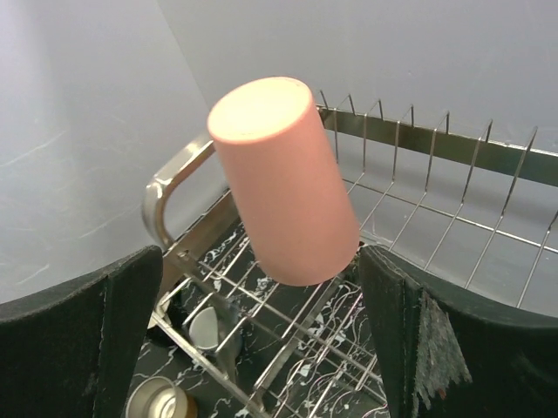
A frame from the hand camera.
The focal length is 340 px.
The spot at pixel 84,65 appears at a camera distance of 55.8 cm.
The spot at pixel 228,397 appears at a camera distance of 54.3 cm.
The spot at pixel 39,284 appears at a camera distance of 64.8 cm.
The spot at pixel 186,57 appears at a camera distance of 67.3 cm.
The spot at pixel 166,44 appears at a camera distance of 63.7 cm.
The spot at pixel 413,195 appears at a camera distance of 51.9 cm.
